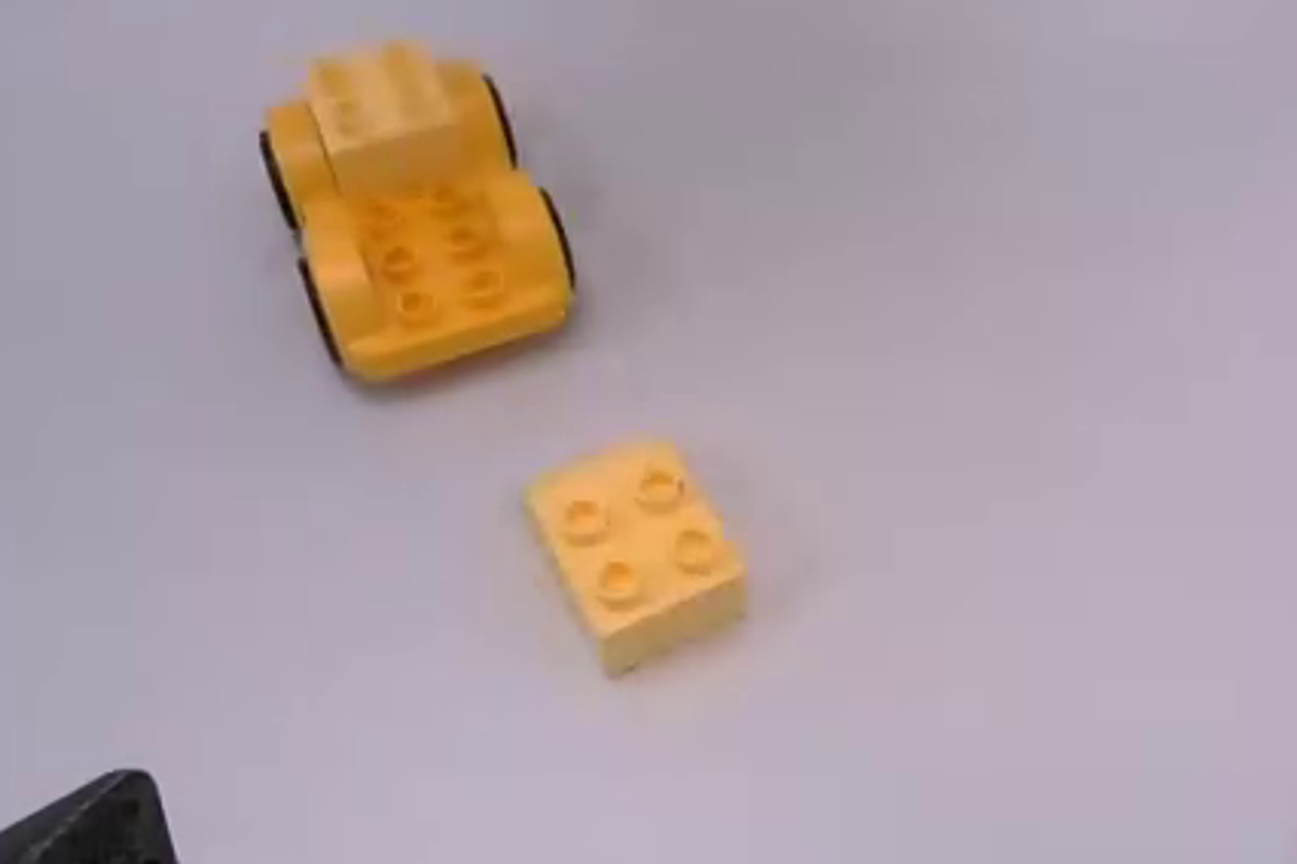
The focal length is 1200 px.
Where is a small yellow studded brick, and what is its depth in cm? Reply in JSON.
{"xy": [648, 566], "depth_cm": 23.6}
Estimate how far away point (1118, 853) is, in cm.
22.6
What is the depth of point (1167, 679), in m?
0.25
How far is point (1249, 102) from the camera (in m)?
0.36
